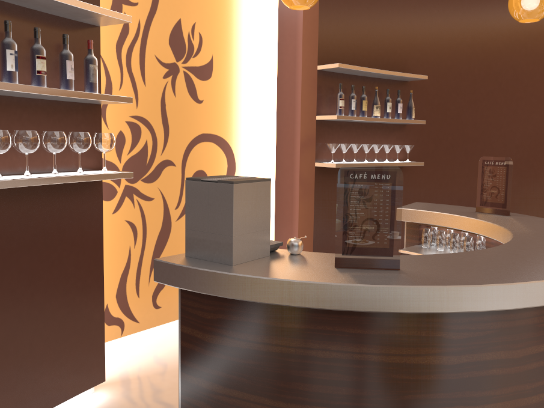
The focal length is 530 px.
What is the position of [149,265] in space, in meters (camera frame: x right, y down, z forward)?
(-1.02, 0.52, 4.48)

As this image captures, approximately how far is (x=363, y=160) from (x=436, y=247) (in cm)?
152

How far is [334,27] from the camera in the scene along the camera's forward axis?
191 inches

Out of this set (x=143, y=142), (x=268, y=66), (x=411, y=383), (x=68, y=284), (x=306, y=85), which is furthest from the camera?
(x=268, y=66)

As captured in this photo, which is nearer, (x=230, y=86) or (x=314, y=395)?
(x=314, y=395)

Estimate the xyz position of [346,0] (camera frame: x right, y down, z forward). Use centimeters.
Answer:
(69, -189, 491)

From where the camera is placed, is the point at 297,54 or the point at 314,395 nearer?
the point at 314,395

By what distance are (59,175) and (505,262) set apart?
2141 mm

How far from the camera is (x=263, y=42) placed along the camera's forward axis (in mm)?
5295

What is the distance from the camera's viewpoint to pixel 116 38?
13.3 ft

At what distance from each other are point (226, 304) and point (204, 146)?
2.90 metres

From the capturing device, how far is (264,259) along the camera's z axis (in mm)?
2269

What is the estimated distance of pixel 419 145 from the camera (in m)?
5.70

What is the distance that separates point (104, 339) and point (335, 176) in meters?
2.64

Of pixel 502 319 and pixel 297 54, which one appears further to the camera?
pixel 297 54

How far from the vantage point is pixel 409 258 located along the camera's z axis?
2.32 meters

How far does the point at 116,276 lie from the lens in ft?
13.9

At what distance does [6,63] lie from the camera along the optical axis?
7.94 feet

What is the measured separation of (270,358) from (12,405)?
5.11ft

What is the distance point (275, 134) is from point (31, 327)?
3.33 meters

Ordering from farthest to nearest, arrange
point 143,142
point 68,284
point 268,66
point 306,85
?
point 268,66, point 306,85, point 143,142, point 68,284

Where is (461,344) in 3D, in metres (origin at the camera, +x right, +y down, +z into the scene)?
(0.70, 0.52, 1.98)

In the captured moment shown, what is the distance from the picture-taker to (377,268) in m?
2.13
